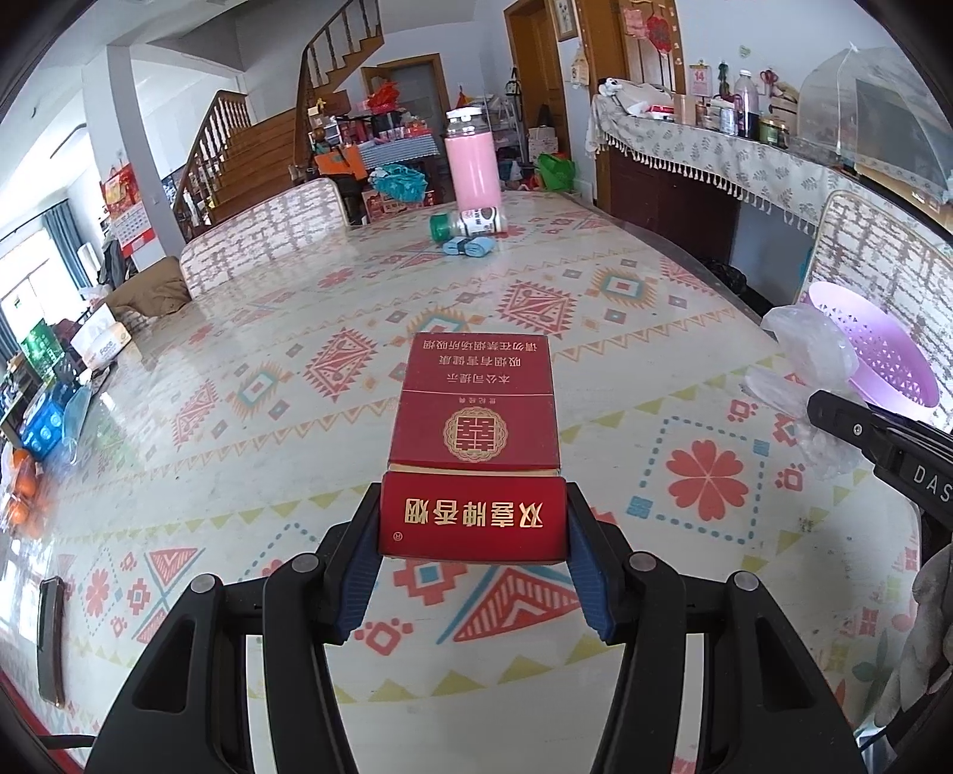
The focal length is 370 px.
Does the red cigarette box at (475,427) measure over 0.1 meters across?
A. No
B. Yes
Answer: A. No
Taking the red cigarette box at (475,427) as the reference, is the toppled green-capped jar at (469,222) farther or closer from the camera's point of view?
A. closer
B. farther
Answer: B. farther
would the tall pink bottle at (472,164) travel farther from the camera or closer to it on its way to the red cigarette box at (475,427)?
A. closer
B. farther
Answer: A. closer
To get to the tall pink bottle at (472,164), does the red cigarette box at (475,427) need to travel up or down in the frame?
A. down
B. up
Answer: B. up
